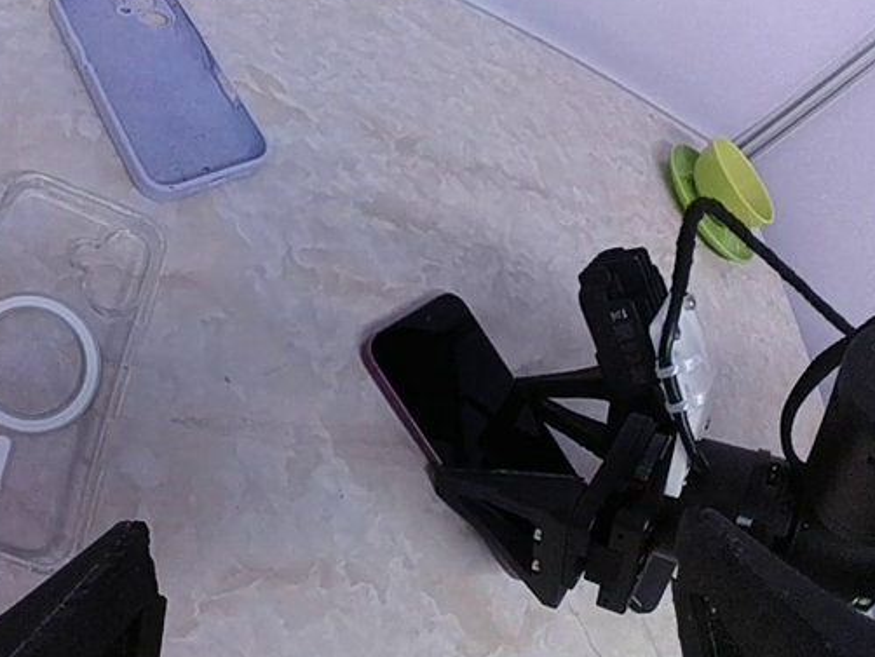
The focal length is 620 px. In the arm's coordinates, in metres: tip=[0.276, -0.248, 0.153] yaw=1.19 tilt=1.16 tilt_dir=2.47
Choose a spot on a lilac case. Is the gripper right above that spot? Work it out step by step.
Lilac case: pixel (183, 131)
Going straight down, the gripper lands at: (194, 589)
Error right in the picture ~ -0.041 m
Error up in the picture ~ 0.209 m
Picture right, in the arm's axes = (cos(yaw), sin(yaw)) = (cos(1.19), sin(1.19)) = (0.372, 0.928)
Picture up, in the arm's axes = (-sin(yaw), cos(yaw)) = (-0.928, 0.372)
Move = error right * picture right + error up * picture up = -0.041 * (0.372, 0.928) + 0.209 * (-0.928, 0.372) = (-0.209, 0.040) m
Target = tip + move = (0.276, -0.248) + (-0.209, 0.040) = (0.067, -0.208) m
Length of the move = sqrt((-0.209)**2 + 0.040**2) = 0.213 m
Lined up (within 0.02 m)? 0.213 >= 0.02, so no
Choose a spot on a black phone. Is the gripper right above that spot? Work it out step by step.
Black phone: pixel (434, 365)
Going straight down, the gripper lands at: (194, 589)
Error right in the picture ~ 0.106 m
Error up in the picture ~ 0.118 m
Picture right, in the arm's axes = (cos(yaw), sin(yaw)) = (cos(1.19), sin(1.19)) = (0.372, 0.928)
Picture up, in the arm's axes = (-sin(yaw), cos(yaw)) = (-0.928, 0.372)
Move = error right * picture right + error up * picture up = 0.106 * (0.372, 0.928) + 0.118 * (-0.928, 0.372) = (-0.070, 0.142) m
Target = tip + move = (0.276, -0.248) + (-0.070, 0.142) = (0.206, -0.106) m
Length of the move = sqrt((-0.070)**2 + 0.142**2) = 0.158 m
Lined up (within 0.02 m)? 0.158 >= 0.02, so no
